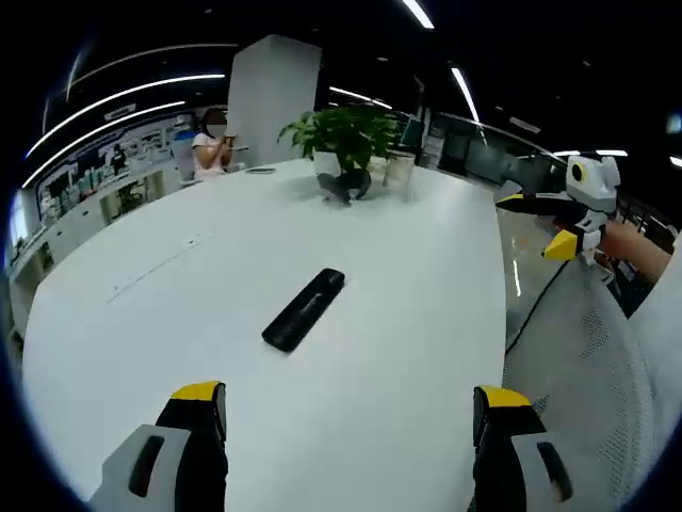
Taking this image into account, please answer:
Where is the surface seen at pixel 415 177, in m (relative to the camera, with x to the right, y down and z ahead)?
(0.325, -0.496, 1.061)

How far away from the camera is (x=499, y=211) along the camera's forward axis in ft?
2.729

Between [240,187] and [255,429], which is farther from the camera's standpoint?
[240,187]

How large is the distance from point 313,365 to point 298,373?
0.064ft

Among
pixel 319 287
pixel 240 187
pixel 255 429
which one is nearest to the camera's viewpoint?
pixel 255 429

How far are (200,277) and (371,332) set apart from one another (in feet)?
0.945

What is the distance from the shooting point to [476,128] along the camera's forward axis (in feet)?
11.586

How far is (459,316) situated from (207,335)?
13.94 inches

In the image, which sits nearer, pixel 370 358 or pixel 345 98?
pixel 370 358

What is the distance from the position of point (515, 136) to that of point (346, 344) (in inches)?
216.66

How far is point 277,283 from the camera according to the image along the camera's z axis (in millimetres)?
330

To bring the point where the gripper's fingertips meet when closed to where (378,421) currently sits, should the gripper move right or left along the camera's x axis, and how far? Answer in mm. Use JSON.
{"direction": "right", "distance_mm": 28}

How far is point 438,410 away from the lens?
0.636ft

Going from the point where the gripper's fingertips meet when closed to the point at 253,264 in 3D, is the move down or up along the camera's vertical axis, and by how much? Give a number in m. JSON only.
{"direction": "up", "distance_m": 0.067}

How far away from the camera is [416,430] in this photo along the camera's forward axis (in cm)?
17.7

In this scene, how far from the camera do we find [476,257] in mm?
460

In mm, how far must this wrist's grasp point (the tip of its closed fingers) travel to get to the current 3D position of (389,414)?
118

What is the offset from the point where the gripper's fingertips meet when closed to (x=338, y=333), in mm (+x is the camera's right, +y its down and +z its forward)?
(-15, 23, 145)

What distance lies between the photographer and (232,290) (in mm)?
305

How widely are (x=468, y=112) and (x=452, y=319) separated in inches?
205.95

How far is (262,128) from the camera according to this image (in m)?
2.151

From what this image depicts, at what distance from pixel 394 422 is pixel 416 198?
2.380 ft

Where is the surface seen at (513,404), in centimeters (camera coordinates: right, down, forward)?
(6.8, 5.5, 6.5)

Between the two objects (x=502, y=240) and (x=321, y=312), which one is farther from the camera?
(x=502, y=240)

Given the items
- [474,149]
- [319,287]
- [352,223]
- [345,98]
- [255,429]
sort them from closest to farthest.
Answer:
[255,429] → [319,287] → [352,223] → [345,98] → [474,149]

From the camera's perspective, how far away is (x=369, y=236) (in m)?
0.477

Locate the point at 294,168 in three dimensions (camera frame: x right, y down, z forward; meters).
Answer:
(-0.285, -0.522, 1.003)
